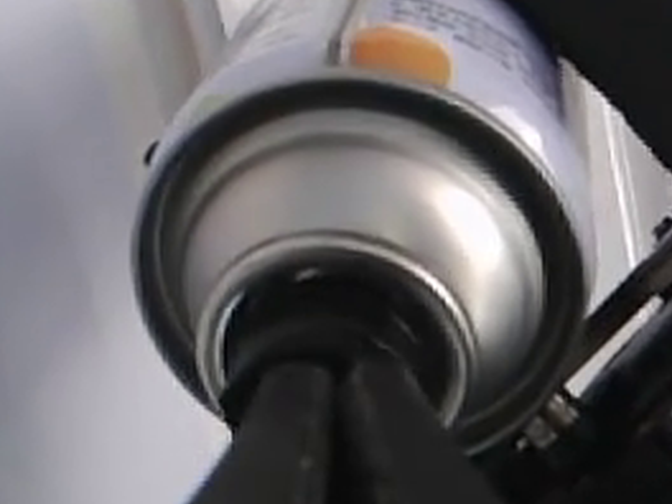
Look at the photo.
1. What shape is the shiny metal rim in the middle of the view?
The shiny metal rim is round, like a ring.
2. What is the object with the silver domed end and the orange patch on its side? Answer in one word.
Can
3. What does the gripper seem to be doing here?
Gripping or reaching for a can
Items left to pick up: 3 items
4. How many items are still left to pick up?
There are 3 items left to pick up.
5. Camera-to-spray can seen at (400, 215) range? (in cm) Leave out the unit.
13.6
